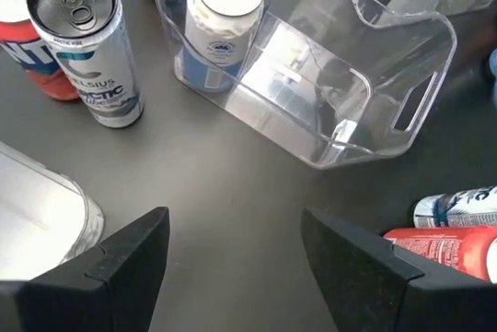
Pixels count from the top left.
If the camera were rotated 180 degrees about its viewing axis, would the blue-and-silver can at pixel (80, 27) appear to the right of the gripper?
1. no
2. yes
2. yes
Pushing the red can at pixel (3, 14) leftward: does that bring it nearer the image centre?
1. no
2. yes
1. no
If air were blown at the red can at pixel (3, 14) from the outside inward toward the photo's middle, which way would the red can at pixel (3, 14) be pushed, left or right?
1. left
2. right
2. right
